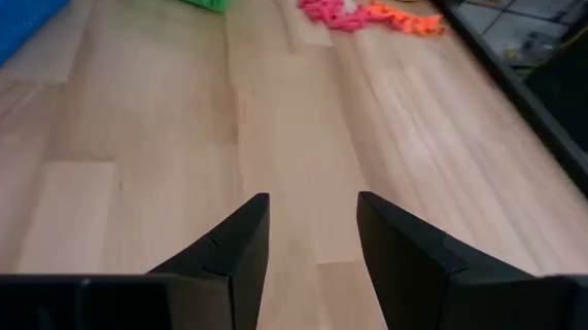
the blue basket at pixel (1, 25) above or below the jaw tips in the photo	above
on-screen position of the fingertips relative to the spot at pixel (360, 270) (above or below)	above
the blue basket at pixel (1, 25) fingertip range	0.281 m
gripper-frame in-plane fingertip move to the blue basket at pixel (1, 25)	0.221 m to the left / 0.054 m up
